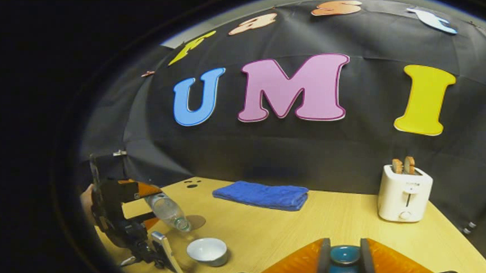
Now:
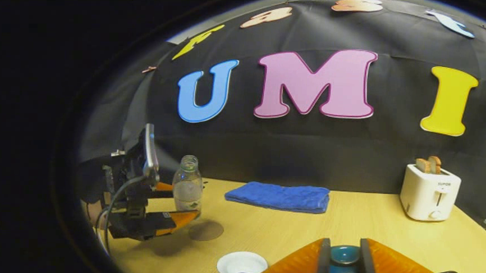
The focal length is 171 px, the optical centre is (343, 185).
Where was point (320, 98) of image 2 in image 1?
[295, 102]
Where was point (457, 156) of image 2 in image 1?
[437, 156]
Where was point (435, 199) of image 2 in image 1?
[404, 200]
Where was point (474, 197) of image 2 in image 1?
[456, 198]
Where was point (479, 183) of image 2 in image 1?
[462, 183]
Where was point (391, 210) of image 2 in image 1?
[364, 210]
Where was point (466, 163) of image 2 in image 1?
[447, 164]
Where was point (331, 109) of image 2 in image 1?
[306, 112]
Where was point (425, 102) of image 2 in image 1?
[398, 102]
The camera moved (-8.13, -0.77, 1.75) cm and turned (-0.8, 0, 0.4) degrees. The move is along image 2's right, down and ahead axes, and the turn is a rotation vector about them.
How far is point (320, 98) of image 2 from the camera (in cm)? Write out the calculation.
Match in image 1: (295, 102)
Lens distortion: too large to triangulate
Estimated depth ≈ 42.4 cm
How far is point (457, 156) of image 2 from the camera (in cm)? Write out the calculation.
Match in image 1: (437, 156)
Lens distortion: too large to triangulate
Estimated depth ≈ 48.7 cm
